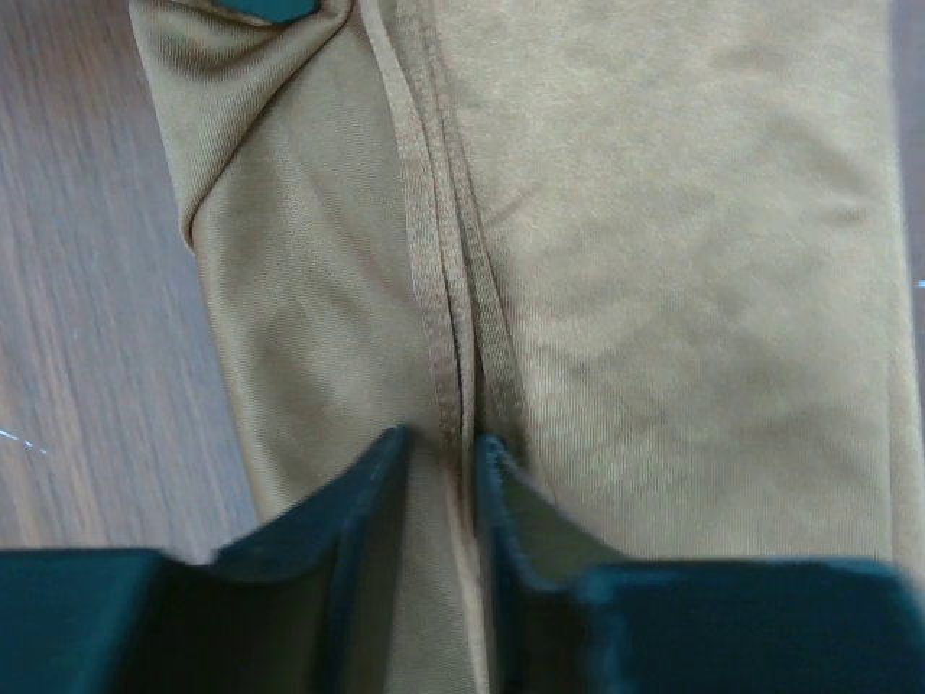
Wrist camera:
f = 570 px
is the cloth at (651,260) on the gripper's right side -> yes
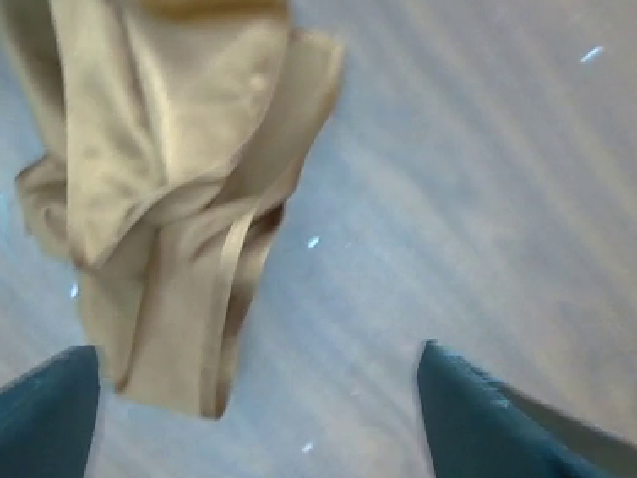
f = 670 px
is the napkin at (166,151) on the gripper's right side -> no
